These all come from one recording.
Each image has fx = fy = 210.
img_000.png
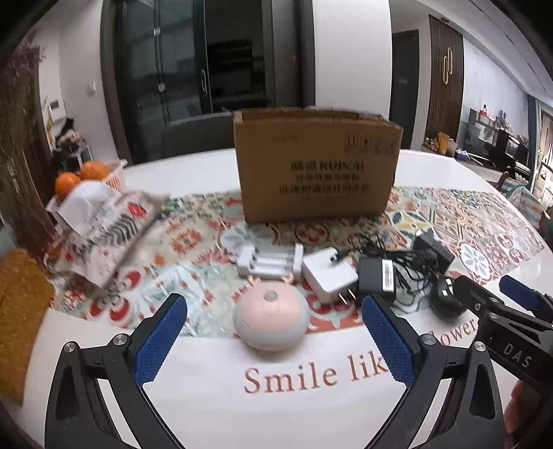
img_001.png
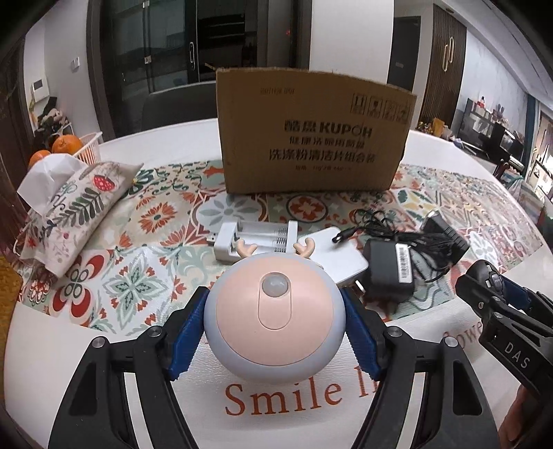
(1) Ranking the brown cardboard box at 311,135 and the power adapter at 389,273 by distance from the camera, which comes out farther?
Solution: The brown cardboard box
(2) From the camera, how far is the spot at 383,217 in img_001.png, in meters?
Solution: 0.238m
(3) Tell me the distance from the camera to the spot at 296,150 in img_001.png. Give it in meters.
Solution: 0.217m
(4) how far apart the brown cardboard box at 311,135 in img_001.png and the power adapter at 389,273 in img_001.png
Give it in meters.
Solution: 0.156m
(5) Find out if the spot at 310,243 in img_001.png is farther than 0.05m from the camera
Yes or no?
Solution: Yes
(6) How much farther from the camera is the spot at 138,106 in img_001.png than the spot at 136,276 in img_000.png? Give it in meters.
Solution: 0.887m
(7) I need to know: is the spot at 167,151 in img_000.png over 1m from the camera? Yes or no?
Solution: No
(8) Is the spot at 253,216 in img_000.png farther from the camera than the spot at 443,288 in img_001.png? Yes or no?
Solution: Yes
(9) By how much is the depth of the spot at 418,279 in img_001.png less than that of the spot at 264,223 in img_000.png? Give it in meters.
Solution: 0.142m
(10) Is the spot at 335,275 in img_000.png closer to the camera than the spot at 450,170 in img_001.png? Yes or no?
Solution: Yes
